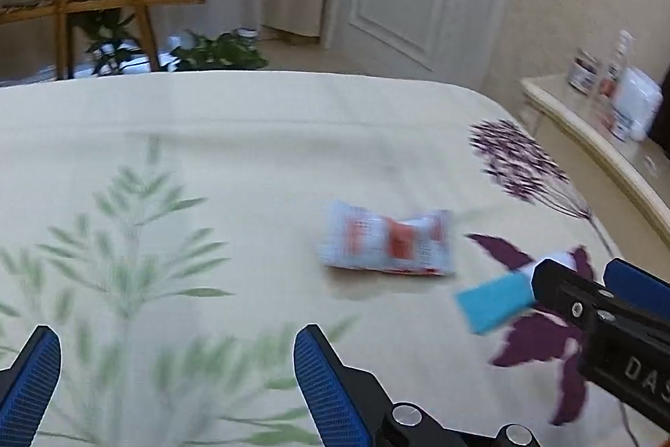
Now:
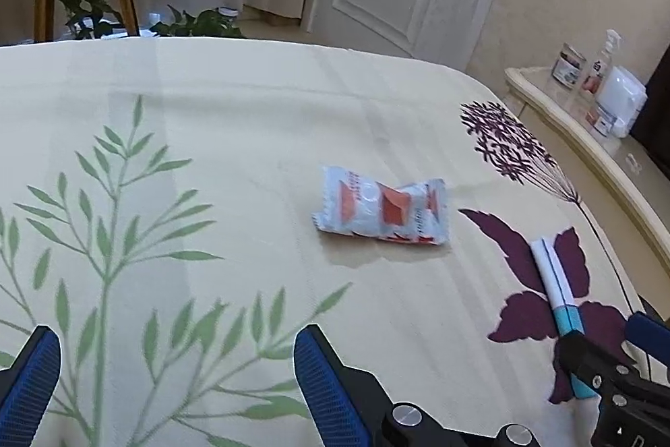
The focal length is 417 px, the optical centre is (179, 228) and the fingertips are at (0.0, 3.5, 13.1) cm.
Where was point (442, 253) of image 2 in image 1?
[448, 282]
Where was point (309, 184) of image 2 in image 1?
[318, 219]
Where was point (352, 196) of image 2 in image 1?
[358, 231]
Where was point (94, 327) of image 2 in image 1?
[113, 361]
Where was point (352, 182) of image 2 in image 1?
[359, 217]
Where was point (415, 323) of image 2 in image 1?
[418, 352]
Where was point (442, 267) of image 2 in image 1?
[447, 295]
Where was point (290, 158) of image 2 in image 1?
[299, 192]
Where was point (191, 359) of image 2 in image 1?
[202, 390]
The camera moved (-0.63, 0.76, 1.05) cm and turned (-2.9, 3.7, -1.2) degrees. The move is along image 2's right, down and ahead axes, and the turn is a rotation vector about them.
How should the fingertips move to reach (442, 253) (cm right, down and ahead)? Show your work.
Same point in image 1: (448, 282)
Lens distortion: too large to triangulate
Estimated depth ≈ 17.0 cm
Right of the camera ≈ 12.6 cm
Down from the camera ≈ 1.2 cm
From the fingertips = (right, down, depth) - fingertips = (12.6, 1.2, 17.0) - (0.0, 3.5, 13.1) = (12.6, -2.3, 3.9) cm
Would closing now pinch that exact spot? no
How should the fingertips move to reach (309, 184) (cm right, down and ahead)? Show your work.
Same point in image 1: (318, 219)
Lens distortion: small
Corrected for the turn = (318, 219) rotated by (2.9, -3.7, 1.2) degrees = (289, 201)
Parallax in x = 289 - 309 = -20 px
Pixels from centre = 289 - 179 = 110 px
Depth = (focal length · move right - pixels from centre · move ahead) / parallax = (417 · (-0.63) - 110 · 1.05) / (-20) = (-262.71 - 115.5) / (-20) = -378.21 / (-20) = 18.9 cm
Right of the camera ≈ 6.1 cm
Down from the camera ≈ -2.1 cm
From the fingertips = (right, down, depth) - fingertips = (6.1, -2.1, 18.9) - (0.0, 3.5, 13.1) = (6.1, -5.6, 5.8) cm
Would closing now pinch that exact spot? no
